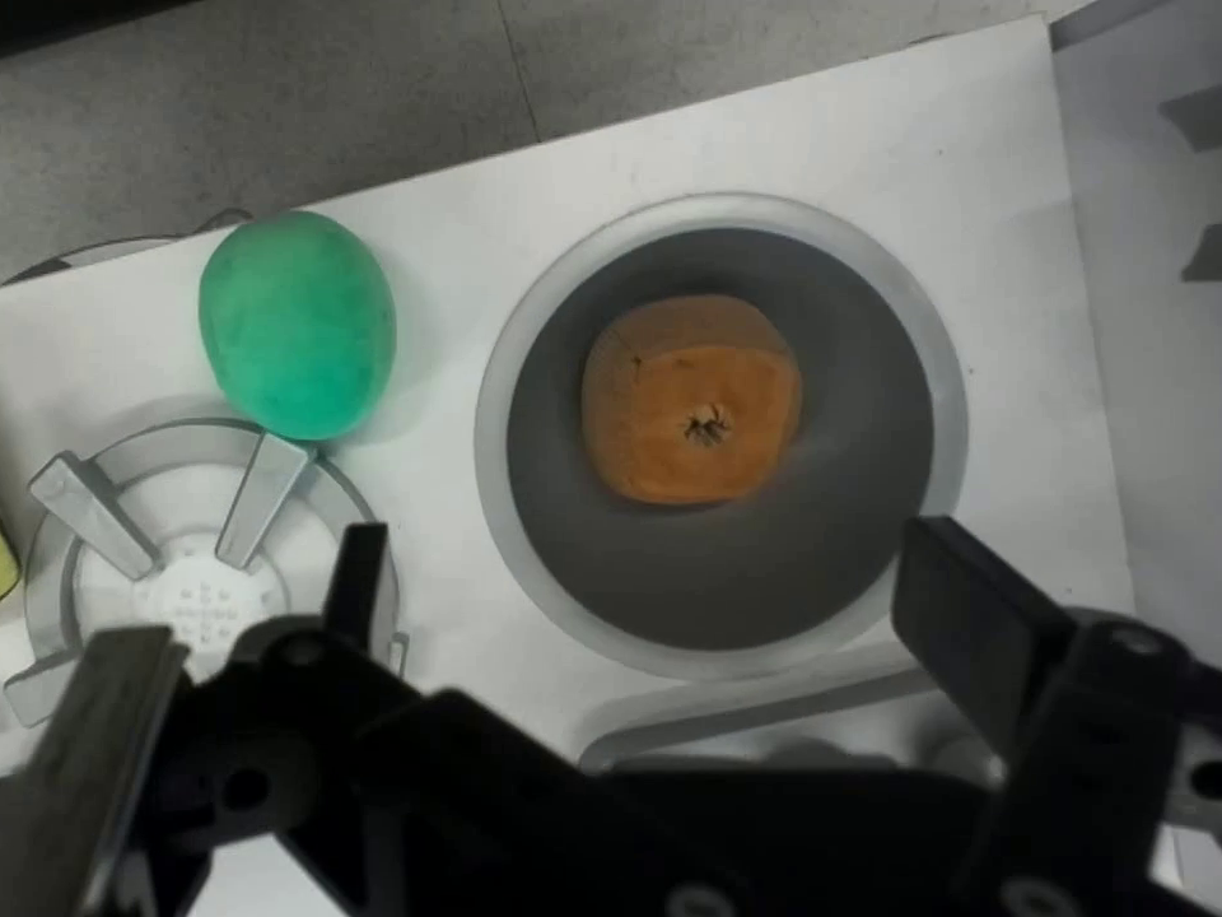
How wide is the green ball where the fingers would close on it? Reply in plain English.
I'd say 5.5 centimeters.
